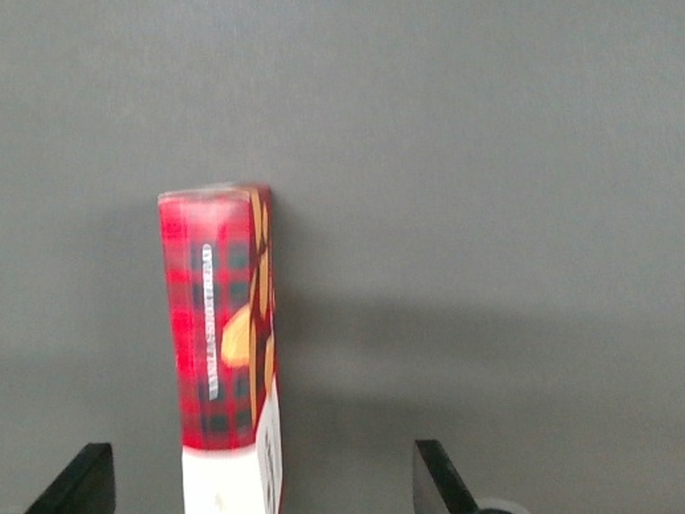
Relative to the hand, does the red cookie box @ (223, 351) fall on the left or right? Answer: left
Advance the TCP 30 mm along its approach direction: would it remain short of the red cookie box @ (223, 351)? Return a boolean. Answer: true
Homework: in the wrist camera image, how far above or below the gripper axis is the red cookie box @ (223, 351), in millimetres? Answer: up 9 mm
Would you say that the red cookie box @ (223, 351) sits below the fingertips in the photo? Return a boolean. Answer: false
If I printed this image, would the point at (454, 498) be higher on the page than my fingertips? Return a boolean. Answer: false
